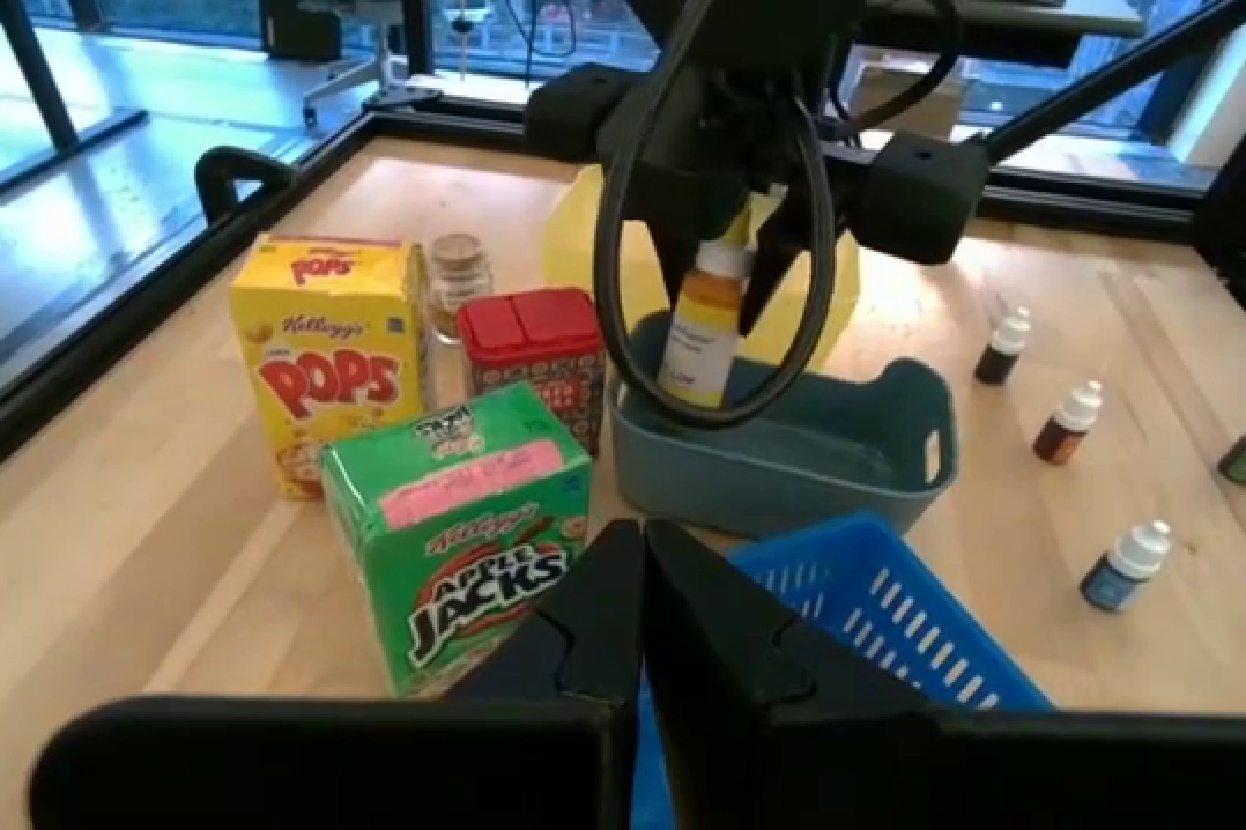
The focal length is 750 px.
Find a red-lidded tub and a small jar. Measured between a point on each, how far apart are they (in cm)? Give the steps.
Red-lidded tub: at (532, 345), depth ≈ 33.6 cm
Small jar: at (461, 273), depth ≈ 43.8 cm
Gap across the image ≈ 7.0 cm
Depth gap = 43.8 - 33.6 = 10.2 cm
Distance = √(gap across the image² + depth gap²) = √(7.0² + 10.2²) = 12.4 cm
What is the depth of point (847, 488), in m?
0.313
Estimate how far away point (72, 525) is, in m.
0.349
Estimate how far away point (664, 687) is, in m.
0.088
